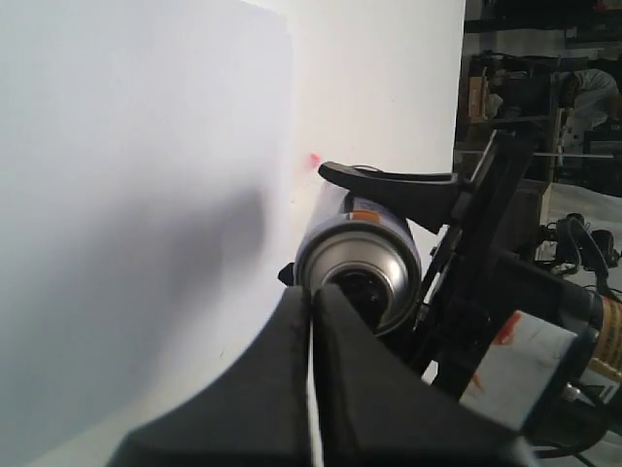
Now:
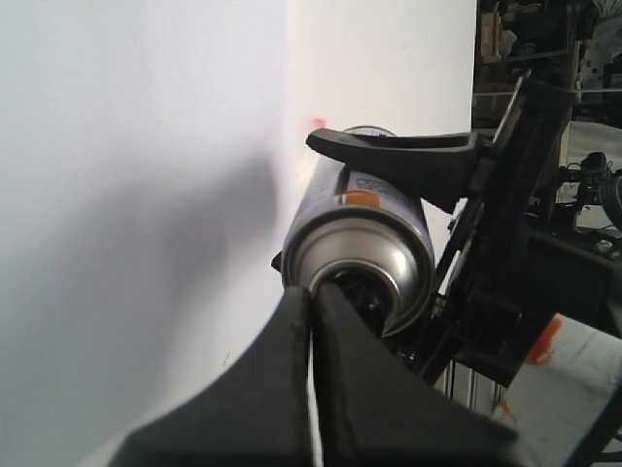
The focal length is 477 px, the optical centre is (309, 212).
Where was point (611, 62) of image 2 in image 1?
[591, 130]
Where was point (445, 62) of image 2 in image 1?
[429, 117]
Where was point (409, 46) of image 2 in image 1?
[396, 100]
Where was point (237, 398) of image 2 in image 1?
on the gripper
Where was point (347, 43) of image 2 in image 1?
[340, 93]
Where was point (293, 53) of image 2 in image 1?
[293, 98]
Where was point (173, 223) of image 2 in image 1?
[180, 234]
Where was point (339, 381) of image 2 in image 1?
on the gripper
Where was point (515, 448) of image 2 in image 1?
on the gripper
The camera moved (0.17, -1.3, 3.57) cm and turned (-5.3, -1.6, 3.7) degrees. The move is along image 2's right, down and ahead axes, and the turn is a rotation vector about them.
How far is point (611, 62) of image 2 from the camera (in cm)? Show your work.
Same point in image 1: (591, 130)
Lens distortion: small
Corrected for the turn = (591, 130) rotated by (5.3, 1.6, -3.7) degrees = (608, 62)
Parallax in x = 608 - 611 = -3 px, too small to triangulate
Depth by eye ~ 314.3 cm
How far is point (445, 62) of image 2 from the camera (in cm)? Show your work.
Same point in image 1: (429, 117)
Lens distortion: small
Corrected for the turn = (429, 117) rotated by (5.3, 1.6, -3.7) degrees = (438, 61)
Parallax in x = 438 - 445 = -7 px, too small to triangulate
Depth by eye ~ 57.0 cm
